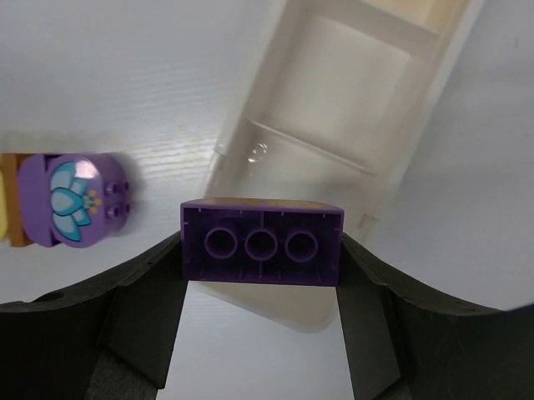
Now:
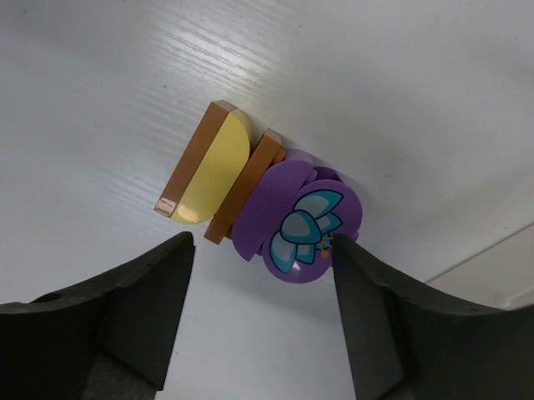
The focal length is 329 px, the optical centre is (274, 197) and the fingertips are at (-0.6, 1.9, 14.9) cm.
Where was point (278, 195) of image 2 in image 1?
[35, 188]
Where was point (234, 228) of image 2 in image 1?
[26, 229]
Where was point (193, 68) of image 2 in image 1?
out of view
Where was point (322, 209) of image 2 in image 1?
[68, 179]
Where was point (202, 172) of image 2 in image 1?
out of view
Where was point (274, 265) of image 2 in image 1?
[67, 239]
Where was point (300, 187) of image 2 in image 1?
[45, 173]
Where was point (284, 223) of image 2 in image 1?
[52, 205]
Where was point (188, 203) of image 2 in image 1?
out of view
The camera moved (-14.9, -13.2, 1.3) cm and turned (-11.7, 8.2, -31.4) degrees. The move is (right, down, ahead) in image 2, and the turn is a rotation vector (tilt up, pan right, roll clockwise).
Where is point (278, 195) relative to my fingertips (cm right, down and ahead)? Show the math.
Same point in image 1: (35, 188)
Lens distortion: small
With the camera's turn undone = (35, 188) rotated by (11.7, -8.2, 31.4) degrees = (4, -48)
Parallax in x = 4 − 278 = -274 px
Pixels from centre = 4 − 274 = -270 px
Depth = (focal length × move right − pixels from centre × move ahead) / parallax = (329 × (-14.9) − (-270) × 1.3) / (-274) = (-4902.1 − (-351)) / (-274) = -4551.1 / (-274) = 16.6 cm
Right of the camera = (x − centre x) × depth / focal length = (278 − 274) × 16.6 / 329 = 0.2 cm
Down from the camera = (y − centre y) × depth / focal length = (195 − 197) × 16.6 / 329 = -0.1 cm
Offset = (right, down, depth) − fingertips = (0.2, -0.1, 16.6) − (-0.6, 1.9, 14.9) = (0.8, -2.0, 1.7) cm
Between the fingers? no
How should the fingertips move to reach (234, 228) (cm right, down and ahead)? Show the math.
Same point in image 1: (26, 229)
Lens distortion: small
With the camera's turn undone = (26, 229) rotated by (11.7, -8.2, 31.4) degrees = (-26, -9)
Parallax in x = -26 − 234 = -260 px
Pixels from centre = -26 − 274 = -300 px
Depth = (focal length × move right − pixels from centre × move ahead) / parallax = (329 × (-14.9) − (-300) × 1.3) / (-260) = (-4902.1 − (-390)) / (-260) = -4512.1 / (-260) = 17.4 cm
Right of the camera = (x − centre x) × depth / focal length = (234 − 274) × 17.4 / 329 = -2.1 cm
Down from the camera = (y − centre y) × depth / focal length = (228 − 197) × 17.4 / 329 = 1.6 cm
Offset = (right, down, depth) − fingertips = (-2.1, 1.6, 17.4) − (-0.6, 1.9, 14.9) = (-1.5, -0.3, 2.5) cm
Between the fingers? no
